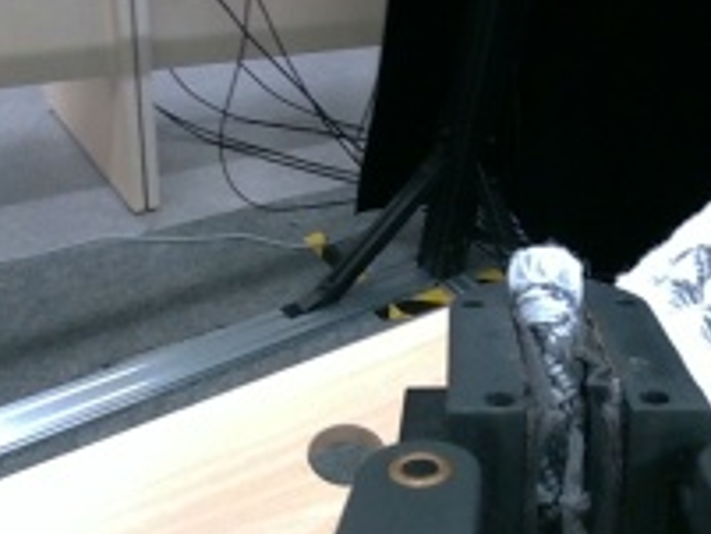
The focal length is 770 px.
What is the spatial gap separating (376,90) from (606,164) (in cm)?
44.7

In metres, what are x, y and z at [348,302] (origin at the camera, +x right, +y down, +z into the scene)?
(-0.008, 0.070, 1.537)

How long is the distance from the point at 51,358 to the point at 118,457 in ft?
3.221

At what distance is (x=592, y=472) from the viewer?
0.083 m

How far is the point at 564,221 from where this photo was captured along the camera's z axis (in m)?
1.349

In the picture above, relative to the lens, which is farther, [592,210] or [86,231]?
[86,231]

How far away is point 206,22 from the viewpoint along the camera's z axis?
5.214 ft

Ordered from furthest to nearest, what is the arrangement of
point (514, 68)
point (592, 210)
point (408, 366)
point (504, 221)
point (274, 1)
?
point (274, 1) → point (504, 221) → point (514, 68) → point (592, 210) → point (408, 366)

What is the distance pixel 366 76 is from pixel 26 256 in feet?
3.694

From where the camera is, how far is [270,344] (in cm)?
143.7

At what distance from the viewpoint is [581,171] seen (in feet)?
4.191

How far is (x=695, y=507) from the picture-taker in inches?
2.60

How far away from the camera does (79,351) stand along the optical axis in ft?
4.602

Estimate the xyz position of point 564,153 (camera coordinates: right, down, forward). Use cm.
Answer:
(36.5, -19.8, 130.9)

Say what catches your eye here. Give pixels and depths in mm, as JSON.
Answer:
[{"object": "cloth", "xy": [557, 397], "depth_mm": 88}]

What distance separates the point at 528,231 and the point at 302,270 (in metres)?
0.481

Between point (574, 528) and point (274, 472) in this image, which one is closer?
point (574, 528)

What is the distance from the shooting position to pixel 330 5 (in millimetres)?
1693
